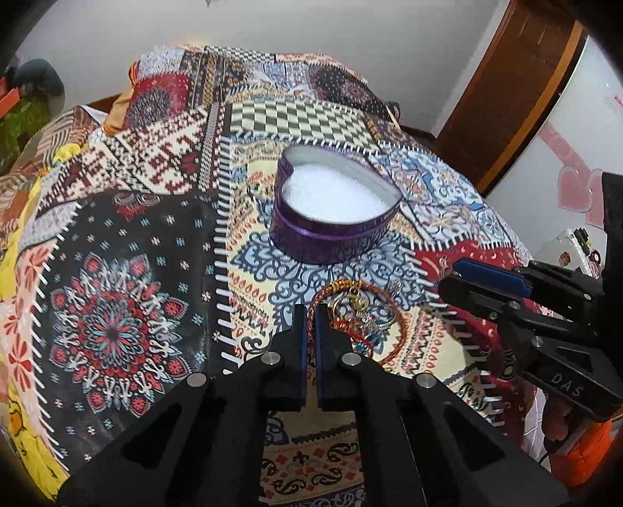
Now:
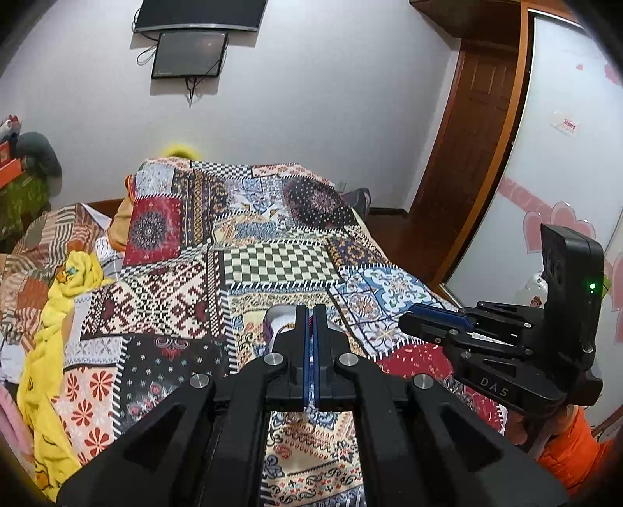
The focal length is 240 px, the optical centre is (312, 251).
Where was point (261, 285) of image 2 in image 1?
[279, 136]
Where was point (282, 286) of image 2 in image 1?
[307, 142]
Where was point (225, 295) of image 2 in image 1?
[227, 142]
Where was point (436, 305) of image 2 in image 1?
[489, 210]
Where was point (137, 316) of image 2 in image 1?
[103, 174]
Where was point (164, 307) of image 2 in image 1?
[141, 159]
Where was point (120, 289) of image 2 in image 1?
[92, 150]
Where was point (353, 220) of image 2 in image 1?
[387, 117]
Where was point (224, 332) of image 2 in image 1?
[217, 186]
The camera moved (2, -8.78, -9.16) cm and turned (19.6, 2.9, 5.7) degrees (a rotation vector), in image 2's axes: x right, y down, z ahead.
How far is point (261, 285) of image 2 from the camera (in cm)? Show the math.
Match in image 1: (279, 136)
Lens distortion: too large to triangulate
Depth by eye ≈ 36.9 cm
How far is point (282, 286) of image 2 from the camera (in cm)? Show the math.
Match in image 1: (307, 142)
Lens distortion: too large to triangulate
Depth by eye ≈ 38.1 cm
